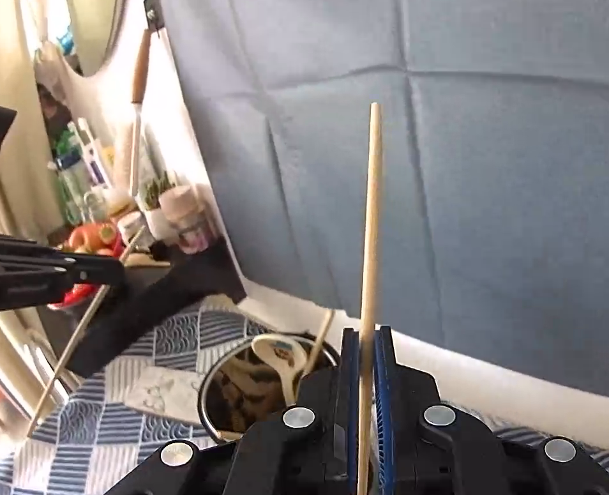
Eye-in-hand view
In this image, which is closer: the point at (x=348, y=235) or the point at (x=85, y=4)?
the point at (x=348, y=235)
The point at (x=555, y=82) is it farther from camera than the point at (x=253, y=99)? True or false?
false
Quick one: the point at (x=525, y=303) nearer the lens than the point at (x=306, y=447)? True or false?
false
